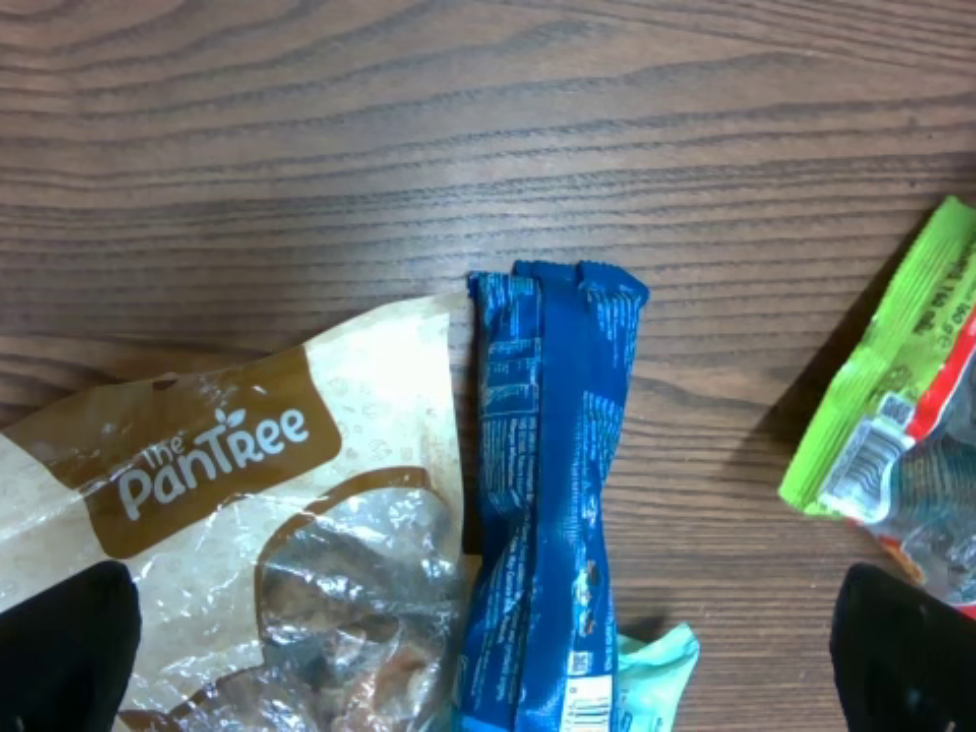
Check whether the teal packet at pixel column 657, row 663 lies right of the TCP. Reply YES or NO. YES.
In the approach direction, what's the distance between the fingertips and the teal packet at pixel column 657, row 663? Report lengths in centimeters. That'd be 9 cm.
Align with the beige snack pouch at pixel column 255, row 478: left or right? The beige snack pouch at pixel column 255, row 478? left.
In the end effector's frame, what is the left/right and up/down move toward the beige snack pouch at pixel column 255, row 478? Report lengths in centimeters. You'd move 6 cm to the left and 4 cm down.
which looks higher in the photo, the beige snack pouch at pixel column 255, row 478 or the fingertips In the photo, the beige snack pouch at pixel column 255, row 478 appears higher than the fingertips.
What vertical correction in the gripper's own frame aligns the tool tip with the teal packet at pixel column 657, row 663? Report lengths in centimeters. The up/down offset of the teal packet at pixel column 657, row 663 from the tool axis, in the gripper's own frame, is 13 cm down.
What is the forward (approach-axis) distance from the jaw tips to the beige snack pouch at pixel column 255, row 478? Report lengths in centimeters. Close to 8 cm.
